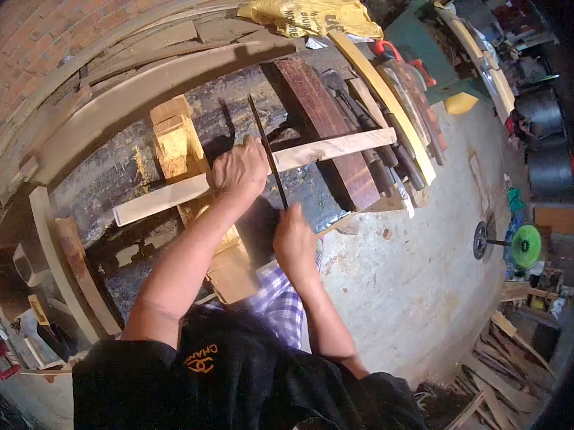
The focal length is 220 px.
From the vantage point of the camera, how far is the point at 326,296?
1.132 feet

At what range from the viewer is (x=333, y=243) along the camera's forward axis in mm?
1188

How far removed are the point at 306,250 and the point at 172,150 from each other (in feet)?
0.971

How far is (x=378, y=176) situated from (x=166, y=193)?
429mm

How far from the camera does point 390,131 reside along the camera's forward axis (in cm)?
42.7

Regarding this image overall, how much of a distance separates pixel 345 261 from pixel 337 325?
922mm

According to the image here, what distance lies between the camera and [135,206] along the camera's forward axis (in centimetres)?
31.3

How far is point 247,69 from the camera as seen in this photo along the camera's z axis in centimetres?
40.0

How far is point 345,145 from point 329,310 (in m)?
0.302

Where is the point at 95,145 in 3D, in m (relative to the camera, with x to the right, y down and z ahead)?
(-0.743, -0.279, 0.590)

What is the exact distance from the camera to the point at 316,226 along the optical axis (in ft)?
1.482

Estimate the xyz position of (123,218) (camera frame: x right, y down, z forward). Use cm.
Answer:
(-28.4, 0.5, 31.0)

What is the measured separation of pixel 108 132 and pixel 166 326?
795 millimetres

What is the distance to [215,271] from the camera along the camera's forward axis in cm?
36.9

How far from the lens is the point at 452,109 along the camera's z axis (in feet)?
4.899

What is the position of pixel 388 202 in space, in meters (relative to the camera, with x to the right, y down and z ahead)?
(0.351, -0.042, 0.709)

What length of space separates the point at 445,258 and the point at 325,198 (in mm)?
1634

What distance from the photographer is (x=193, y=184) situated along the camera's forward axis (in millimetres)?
337
